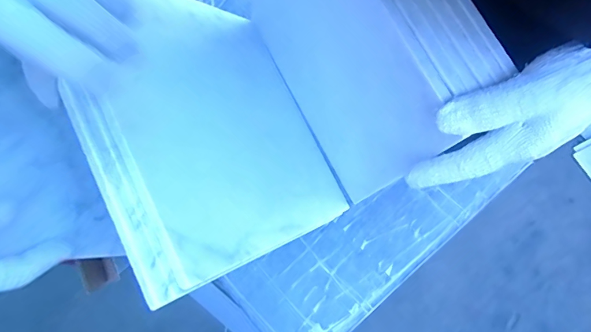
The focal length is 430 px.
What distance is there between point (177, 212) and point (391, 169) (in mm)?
208

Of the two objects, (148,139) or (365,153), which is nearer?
(148,139)

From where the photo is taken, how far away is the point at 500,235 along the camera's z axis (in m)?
1.225

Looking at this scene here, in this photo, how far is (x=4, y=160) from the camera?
354 millimetres

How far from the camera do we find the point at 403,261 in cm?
57.5

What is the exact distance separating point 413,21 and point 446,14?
0.083 feet

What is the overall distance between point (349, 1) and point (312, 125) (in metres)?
0.255

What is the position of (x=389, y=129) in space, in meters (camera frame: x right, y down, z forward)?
(0.089, -0.034, 0.397)

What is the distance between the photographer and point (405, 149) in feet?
1.255

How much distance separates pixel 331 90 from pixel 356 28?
0.395ft

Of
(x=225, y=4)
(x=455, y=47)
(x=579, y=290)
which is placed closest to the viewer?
(x=455, y=47)

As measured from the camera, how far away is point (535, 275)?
46.17 inches

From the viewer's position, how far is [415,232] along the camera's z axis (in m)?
0.580

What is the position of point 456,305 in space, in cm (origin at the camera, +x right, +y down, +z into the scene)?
(44.9, 38.8, 118.3)

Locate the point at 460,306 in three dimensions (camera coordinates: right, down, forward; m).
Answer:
(0.459, 0.389, 1.180)

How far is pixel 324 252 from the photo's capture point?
22.82 inches

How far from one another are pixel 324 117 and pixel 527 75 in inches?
11.62

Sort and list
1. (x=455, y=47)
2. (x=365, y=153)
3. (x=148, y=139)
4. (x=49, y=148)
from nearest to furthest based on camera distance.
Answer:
(x=455, y=47), (x=148, y=139), (x=49, y=148), (x=365, y=153)

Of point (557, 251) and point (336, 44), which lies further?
point (557, 251)

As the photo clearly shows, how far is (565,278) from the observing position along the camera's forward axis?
1.163 m

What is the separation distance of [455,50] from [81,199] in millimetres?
349

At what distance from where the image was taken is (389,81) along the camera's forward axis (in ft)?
1.192
